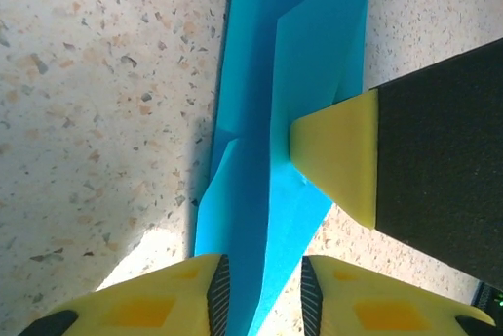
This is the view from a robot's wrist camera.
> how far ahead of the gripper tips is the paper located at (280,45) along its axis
66 mm
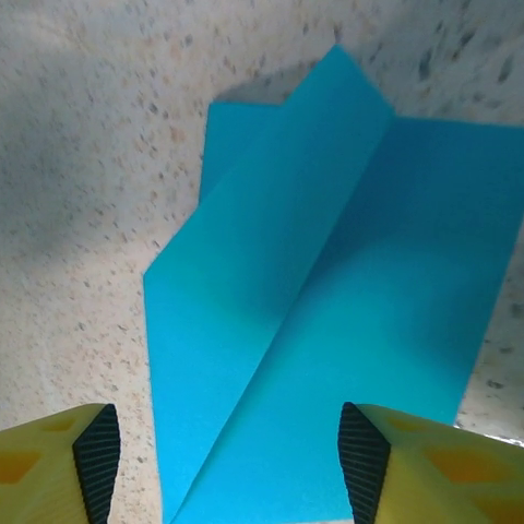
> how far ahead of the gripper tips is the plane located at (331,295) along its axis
35 mm
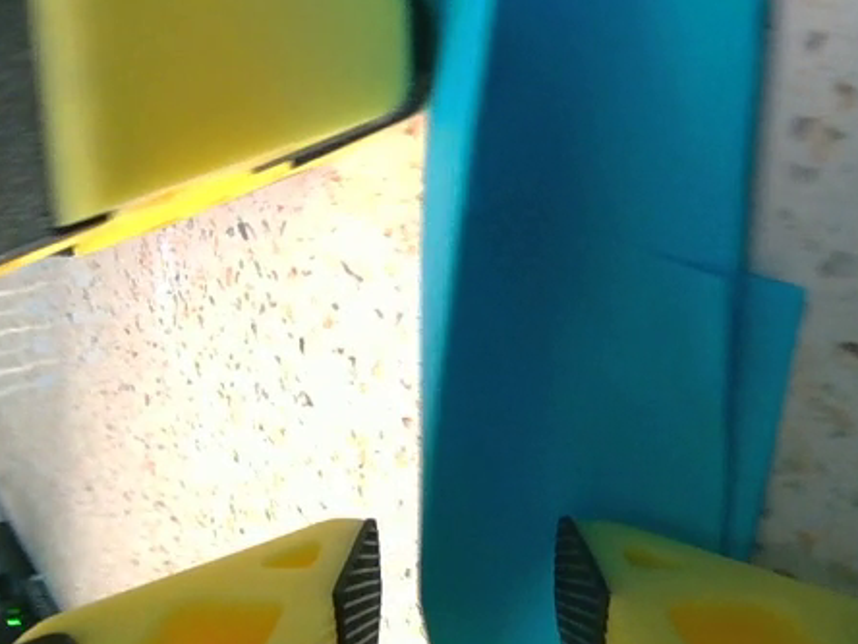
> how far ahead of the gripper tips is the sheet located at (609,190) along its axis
11 mm
